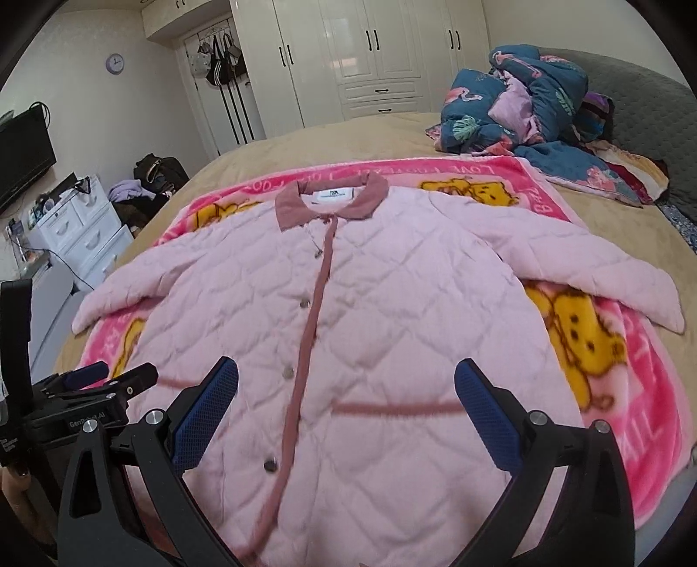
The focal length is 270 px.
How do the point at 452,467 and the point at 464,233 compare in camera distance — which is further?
the point at 464,233

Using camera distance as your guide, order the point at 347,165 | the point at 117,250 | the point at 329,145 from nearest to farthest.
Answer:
the point at 347,165 < the point at 329,145 < the point at 117,250

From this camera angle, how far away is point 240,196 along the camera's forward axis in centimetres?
68.3

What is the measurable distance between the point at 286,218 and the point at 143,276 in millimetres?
329

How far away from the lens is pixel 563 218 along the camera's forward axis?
40.9 cm

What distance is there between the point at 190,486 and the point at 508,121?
1144mm

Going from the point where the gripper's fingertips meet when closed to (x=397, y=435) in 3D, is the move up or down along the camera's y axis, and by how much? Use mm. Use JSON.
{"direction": "down", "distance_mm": 86}

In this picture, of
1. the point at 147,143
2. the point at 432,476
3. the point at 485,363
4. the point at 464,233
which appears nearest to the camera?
the point at 432,476

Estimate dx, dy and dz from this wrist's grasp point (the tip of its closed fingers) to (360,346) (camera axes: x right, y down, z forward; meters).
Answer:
(0.014, 0.026, 0.143)

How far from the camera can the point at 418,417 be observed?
20.3cm

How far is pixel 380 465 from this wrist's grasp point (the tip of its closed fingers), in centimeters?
11.7

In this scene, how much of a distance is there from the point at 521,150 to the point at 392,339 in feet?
2.657

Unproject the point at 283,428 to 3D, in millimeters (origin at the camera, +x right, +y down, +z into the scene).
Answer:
(-58, 129, 216)

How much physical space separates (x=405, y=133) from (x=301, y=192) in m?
0.757

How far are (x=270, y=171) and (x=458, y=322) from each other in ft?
2.883

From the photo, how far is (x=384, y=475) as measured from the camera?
0.168m

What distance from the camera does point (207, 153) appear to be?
2891 mm

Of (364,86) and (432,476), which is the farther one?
(364,86)

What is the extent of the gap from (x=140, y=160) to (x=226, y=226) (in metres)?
2.257

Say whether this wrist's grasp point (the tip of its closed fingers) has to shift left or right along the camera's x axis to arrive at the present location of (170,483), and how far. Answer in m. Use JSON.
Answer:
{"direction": "left", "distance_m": 0.043}

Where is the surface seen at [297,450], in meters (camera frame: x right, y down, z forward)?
(-0.042, 0.143, 0.199)

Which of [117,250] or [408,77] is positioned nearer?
[117,250]

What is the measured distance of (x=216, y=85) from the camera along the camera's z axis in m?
2.252

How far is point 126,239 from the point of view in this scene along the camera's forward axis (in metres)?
1.263

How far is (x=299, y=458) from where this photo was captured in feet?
0.633

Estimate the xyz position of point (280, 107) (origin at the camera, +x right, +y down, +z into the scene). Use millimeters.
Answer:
(-641, -1739, 2118)

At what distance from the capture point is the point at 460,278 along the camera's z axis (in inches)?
12.33
